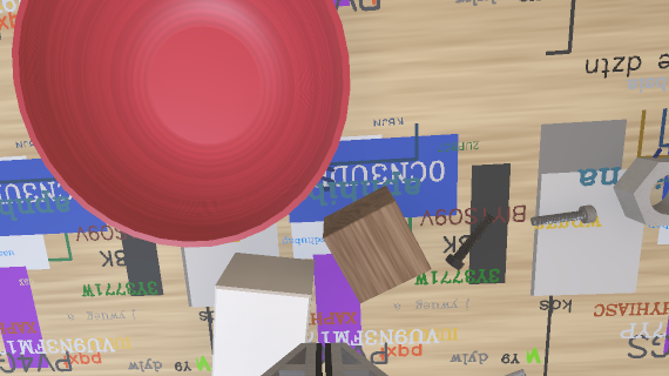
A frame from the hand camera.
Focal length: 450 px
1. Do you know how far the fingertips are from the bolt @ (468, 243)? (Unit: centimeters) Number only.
14.1
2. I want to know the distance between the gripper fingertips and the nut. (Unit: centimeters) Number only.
19.2
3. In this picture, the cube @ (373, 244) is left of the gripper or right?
right
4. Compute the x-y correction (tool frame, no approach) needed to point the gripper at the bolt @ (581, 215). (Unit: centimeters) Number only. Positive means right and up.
(13.7, 2.3)
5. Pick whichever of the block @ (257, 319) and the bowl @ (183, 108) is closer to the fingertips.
block
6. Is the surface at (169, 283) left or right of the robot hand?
left
